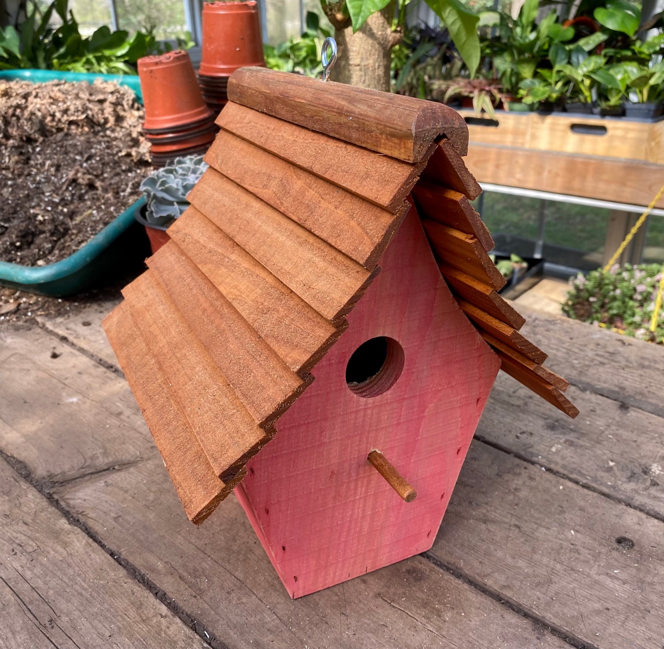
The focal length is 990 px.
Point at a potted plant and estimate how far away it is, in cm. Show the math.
Location: (168, 196)
Edges: (150, 245), (190, 156)
Size in the image = √((190 - 150)² + (245 - 156)²) = 98 px
Real size ≈ 8.3 cm
Depth = focal length · real size / size in the image = 990 · 8.3 / 98 = 83.8 cm
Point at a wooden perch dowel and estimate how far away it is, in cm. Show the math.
Location: (392, 476)
Edges: (371, 452), (413, 500)
Size in the image = √((413 - 371)² + (500 - 452)²) = 64 px
Real size ≈ 3.1 cm
Depth = focal length · real size / size in the image = 990 · 3.1 / 64 = 48.0 cm
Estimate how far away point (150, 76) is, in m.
0.890
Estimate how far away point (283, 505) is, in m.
0.486
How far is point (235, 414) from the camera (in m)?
0.428
